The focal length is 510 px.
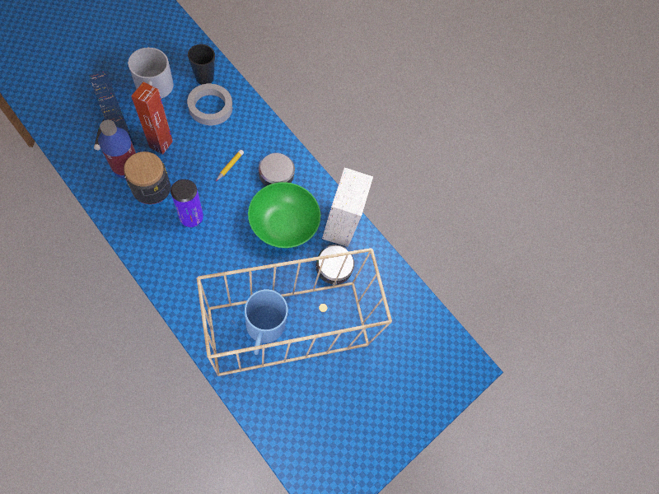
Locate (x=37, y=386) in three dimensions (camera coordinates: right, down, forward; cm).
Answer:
(-95.1, 45.5, 166.1)

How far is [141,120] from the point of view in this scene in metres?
1.114

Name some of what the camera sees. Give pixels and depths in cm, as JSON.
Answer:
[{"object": "can", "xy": [334, 265], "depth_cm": 112.8}, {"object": "box", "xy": [152, 117], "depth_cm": 108.7}]

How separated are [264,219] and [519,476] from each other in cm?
130.0

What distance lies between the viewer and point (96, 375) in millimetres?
1697

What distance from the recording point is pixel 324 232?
1152 mm

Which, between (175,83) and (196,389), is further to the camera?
(196,389)

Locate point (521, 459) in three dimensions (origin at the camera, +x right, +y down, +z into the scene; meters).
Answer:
(0.667, 0.739, 1.770)

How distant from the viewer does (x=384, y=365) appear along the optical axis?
1.094 m

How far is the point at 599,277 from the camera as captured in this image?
2.079m

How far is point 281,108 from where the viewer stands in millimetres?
2189

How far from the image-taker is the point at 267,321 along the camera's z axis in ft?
3.588

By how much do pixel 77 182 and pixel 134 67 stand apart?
1.046 ft

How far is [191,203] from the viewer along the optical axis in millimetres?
1054

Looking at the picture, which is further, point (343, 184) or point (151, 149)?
point (151, 149)

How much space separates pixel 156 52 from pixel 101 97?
6.76 inches

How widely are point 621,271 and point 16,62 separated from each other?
222.0cm

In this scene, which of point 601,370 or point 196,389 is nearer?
point 196,389
